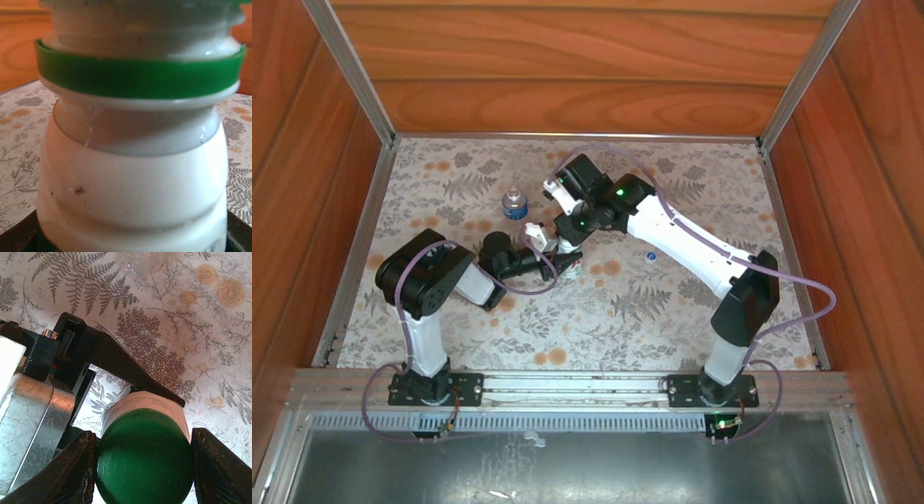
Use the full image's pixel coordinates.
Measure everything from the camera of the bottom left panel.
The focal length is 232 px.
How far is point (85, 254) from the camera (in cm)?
30.7
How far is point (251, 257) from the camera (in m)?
0.302
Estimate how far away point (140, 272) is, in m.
0.291
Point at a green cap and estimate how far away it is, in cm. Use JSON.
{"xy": [143, 480], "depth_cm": 8.6}
